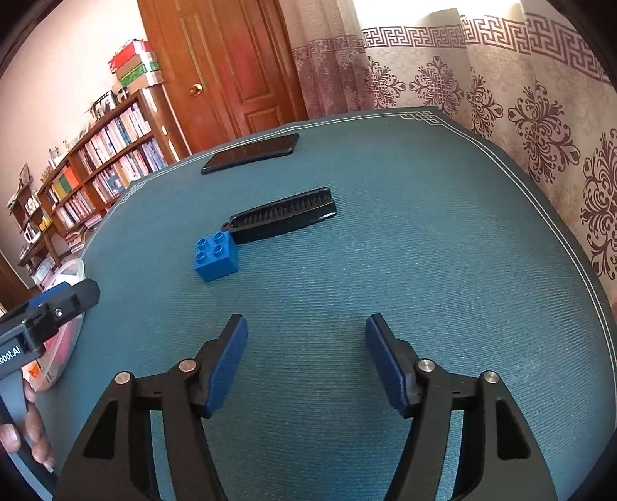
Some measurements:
In this image, the depth of pixel (x=492, y=355) is roughly 9.1 cm.
When pixel (x=349, y=212) and pixel (x=254, y=313) are compared by camera distance, the farther is pixel (x=349, y=212).
Looking through the camera, pixel (x=284, y=81) is about 97.9 cm away.
From the camera's viewpoint, the closer of pixel (x=351, y=286) and pixel (x=211, y=198) is pixel (x=351, y=286).
The distance between the lens and pixel (x=327, y=418) is 9.8 cm.
